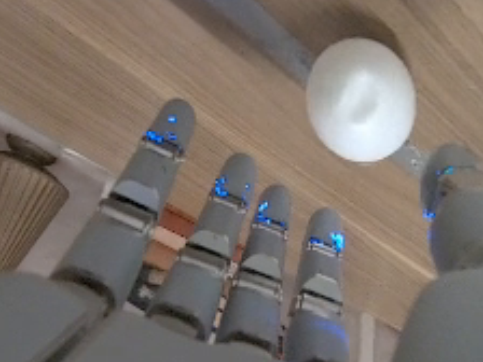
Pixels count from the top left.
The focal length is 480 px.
Prompt: need width of the small white toy egg
Response: Best guess: 4.3 cm.

